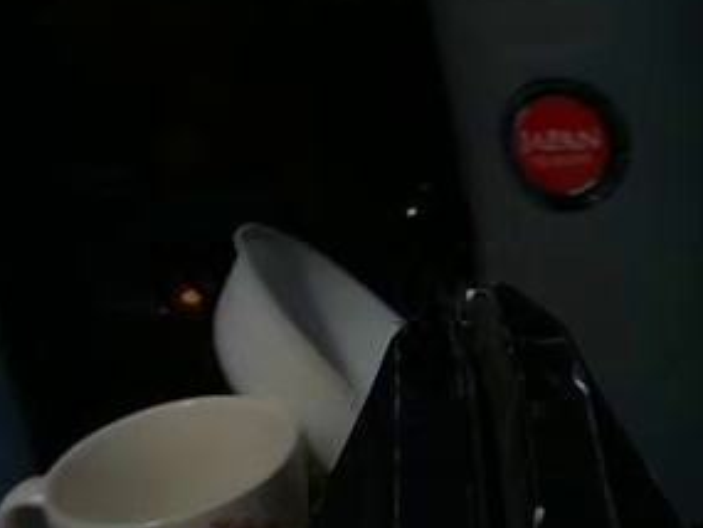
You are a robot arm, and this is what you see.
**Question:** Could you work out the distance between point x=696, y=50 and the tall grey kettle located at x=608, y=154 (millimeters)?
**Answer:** 44 mm

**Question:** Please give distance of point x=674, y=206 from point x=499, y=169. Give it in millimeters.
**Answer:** 61 mm

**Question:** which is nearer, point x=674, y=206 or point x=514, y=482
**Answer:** Point x=514, y=482

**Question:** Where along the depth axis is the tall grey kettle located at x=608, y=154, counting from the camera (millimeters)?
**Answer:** 327 mm

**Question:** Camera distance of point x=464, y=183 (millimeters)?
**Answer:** 379 mm

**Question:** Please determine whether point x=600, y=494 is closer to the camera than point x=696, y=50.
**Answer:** Yep

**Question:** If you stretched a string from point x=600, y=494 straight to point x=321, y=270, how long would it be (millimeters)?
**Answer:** 392 mm

